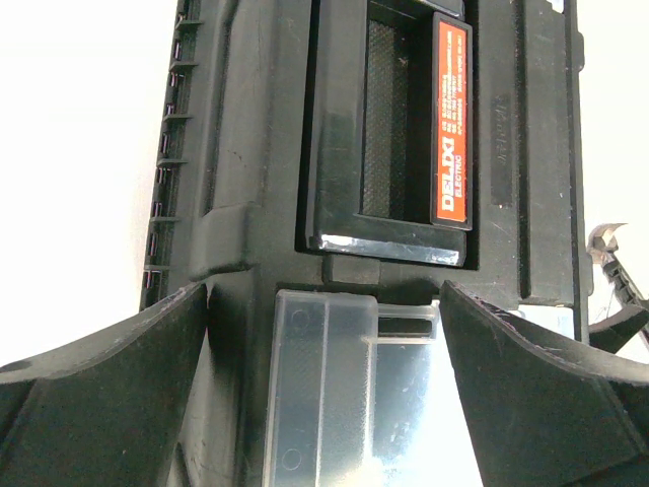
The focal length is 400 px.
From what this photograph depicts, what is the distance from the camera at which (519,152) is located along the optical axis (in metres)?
0.177

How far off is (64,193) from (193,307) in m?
0.196

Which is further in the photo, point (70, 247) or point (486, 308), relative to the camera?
point (70, 247)

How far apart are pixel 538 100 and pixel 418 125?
67 mm

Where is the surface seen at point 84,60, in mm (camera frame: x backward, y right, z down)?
(-276, -171, -131)

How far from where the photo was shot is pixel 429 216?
6.00 inches

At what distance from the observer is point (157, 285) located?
17.2cm

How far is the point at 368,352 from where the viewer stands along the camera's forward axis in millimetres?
136

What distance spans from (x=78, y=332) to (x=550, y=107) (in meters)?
0.307

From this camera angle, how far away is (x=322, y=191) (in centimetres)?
13.6

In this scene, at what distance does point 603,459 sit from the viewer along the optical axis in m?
0.065

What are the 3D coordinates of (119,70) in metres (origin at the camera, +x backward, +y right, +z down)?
(-0.285, -0.152, -0.128)

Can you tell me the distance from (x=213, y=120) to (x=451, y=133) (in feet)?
0.315

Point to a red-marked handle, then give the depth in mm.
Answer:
(451, 116), 164 mm

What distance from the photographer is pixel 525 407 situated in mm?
86

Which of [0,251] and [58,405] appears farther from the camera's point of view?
[0,251]

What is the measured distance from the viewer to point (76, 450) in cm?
7.2

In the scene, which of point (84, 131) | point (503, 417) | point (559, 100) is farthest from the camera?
point (84, 131)
